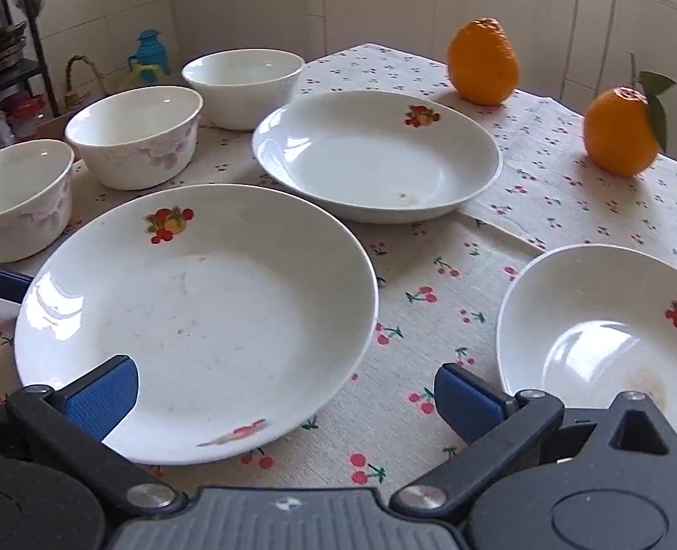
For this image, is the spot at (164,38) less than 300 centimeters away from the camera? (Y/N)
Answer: Y.
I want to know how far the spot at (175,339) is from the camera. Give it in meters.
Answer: 0.224 meters.
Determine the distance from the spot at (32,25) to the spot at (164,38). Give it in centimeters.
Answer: 75.7 centimeters.
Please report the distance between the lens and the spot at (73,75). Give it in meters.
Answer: 1.438 meters.
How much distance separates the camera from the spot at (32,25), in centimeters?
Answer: 101.1 centimeters.
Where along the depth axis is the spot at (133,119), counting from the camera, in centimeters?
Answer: 35.4 centimeters.
